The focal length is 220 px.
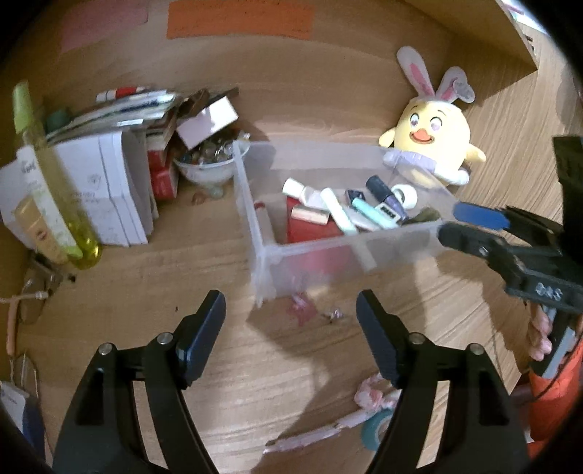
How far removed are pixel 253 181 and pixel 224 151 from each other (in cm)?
5.3

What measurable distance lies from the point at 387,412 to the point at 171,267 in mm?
235

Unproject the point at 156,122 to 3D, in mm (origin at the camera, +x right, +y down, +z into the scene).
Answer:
(-135, -114, 173)

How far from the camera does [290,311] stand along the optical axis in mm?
192

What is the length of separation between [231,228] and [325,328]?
5.86 inches

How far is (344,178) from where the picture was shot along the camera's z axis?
12.43 inches

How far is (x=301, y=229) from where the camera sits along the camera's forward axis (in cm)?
22.4

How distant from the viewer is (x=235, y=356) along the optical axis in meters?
0.157

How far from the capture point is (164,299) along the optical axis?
178mm

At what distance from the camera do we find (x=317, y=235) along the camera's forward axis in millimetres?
221

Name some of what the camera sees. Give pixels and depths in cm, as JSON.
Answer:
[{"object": "red box", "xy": [309, 233], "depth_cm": 22.1}]

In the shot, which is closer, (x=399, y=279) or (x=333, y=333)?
(x=333, y=333)

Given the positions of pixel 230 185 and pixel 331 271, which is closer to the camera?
pixel 331 271

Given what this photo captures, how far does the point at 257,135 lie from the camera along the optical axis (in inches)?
13.31

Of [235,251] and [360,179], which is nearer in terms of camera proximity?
[235,251]

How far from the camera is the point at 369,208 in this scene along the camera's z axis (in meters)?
0.263

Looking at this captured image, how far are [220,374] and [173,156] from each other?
0.244 metres

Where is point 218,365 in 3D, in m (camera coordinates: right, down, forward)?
(-0.057, 0.102, 0.149)
